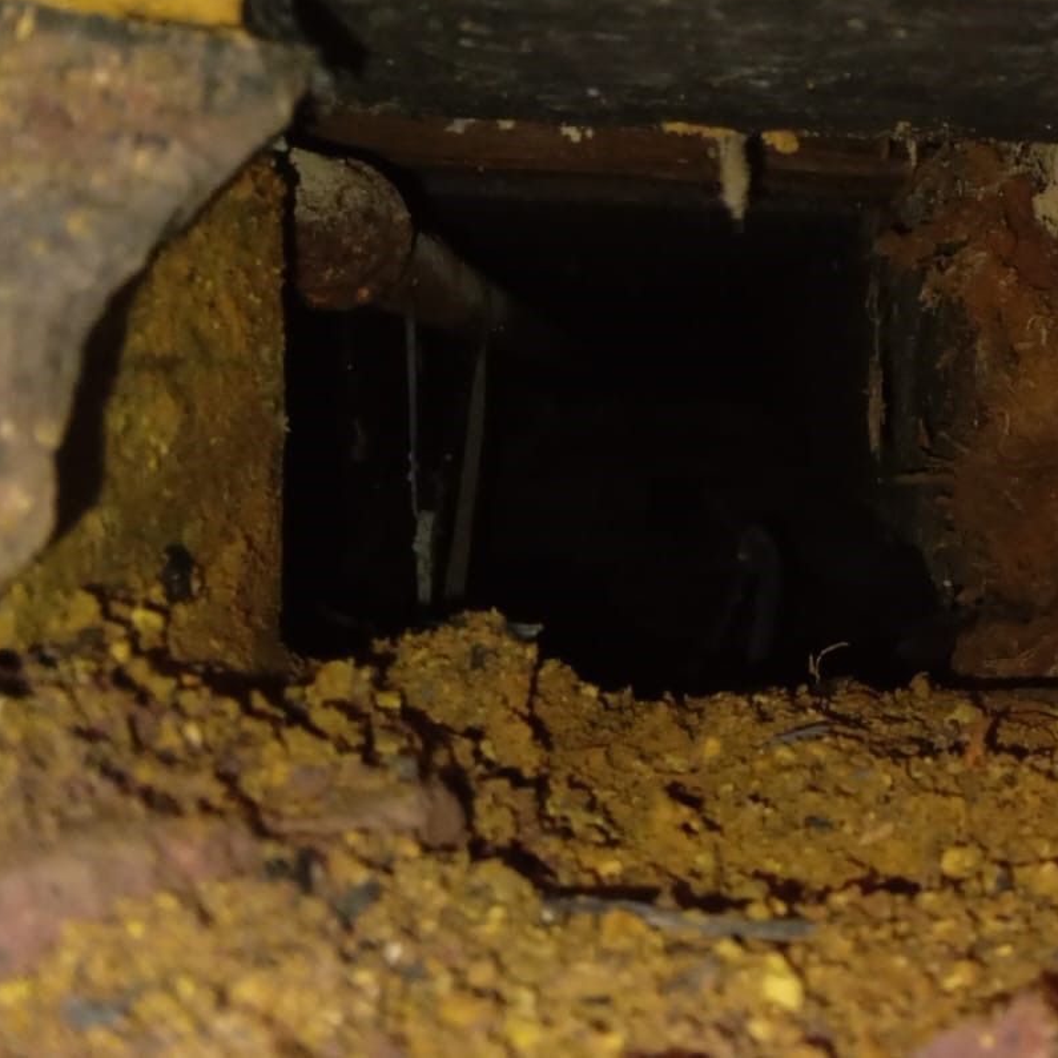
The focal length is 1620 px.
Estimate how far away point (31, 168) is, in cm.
28.0
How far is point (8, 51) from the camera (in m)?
0.282
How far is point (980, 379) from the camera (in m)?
0.536
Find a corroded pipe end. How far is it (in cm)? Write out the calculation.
Position in the image: (349, 232)
Edges: (333, 159), (362, 305)
Size in the image = √((362 − 333)² + (305 − 159)²) = 149 px
Physical size ≈ 3.9 cm
Depth = focal length × physical size / size in the image = 1620 × 3.9 / 149 = 42.4 cm
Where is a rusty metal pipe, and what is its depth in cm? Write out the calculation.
Position in the image: (397, 261)
Edges: (297, 197), (559, 357)
Size in the image = √((559 − 297)² + (357 − 197)²) = 307 px
Physical size ≈ 8.3 cm
Depth = focal length × physical size / size in the image = 1620 × 8.3 / 307 = 43.8 cm
